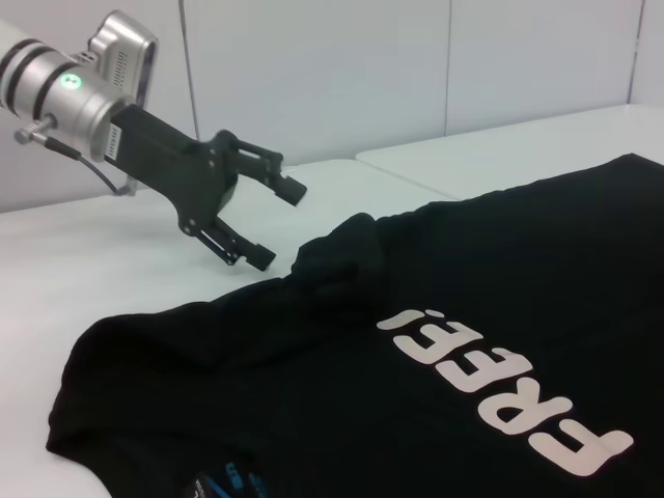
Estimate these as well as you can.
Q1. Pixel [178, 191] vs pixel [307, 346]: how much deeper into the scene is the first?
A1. approx. 7.8 centimetres

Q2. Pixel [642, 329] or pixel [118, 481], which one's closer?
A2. pixel [118, 481]

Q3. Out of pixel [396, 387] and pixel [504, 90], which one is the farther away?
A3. pixel [504, 90]

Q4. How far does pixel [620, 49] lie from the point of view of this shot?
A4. approx. 107.5 centimetres

